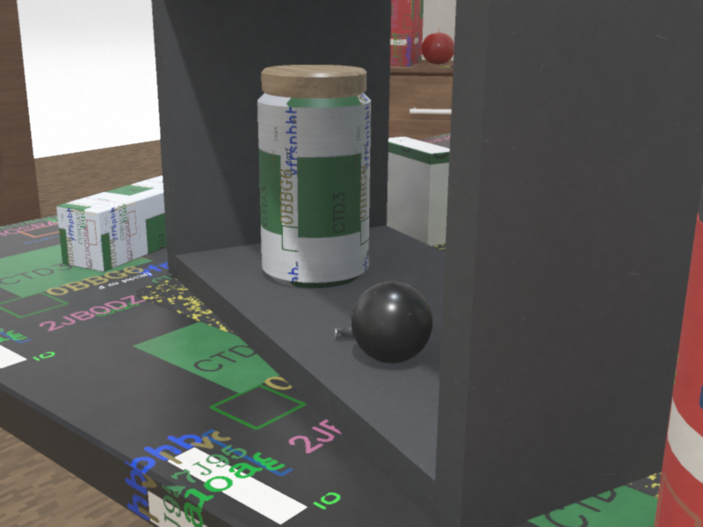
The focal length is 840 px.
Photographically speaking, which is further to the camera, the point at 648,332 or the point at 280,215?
the point at 280,215

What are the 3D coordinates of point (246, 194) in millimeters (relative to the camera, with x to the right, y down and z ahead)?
(-79, -52, 634)

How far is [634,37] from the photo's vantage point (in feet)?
0.977

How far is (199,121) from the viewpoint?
0.601 meters

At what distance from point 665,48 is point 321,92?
246mm

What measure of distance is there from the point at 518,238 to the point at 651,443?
0.439 ft

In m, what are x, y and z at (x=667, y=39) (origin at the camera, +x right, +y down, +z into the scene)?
(0.115, -0.082, 0.306)

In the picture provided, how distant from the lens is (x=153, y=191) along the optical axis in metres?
0.690

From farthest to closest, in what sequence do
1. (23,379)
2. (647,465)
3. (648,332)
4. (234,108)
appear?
(234,108), (23,379), (647,465), (648,332)

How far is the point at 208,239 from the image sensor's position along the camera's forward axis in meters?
0.630

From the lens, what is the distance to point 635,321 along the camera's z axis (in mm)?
340

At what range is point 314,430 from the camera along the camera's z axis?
1.347 feet

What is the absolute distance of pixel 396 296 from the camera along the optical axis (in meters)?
0.424

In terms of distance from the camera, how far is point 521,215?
295mm

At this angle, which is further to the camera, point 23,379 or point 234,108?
point 234,108

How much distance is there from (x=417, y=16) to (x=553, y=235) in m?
1.894

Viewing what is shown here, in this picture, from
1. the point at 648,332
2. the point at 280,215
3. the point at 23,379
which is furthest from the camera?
the point at 280,215

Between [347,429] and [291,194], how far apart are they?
0.598 feet

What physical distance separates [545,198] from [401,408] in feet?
0.460

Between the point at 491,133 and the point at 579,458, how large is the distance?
14.9 cm

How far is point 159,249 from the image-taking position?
694 mm

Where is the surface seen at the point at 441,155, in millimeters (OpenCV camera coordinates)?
(74, -89, 687)
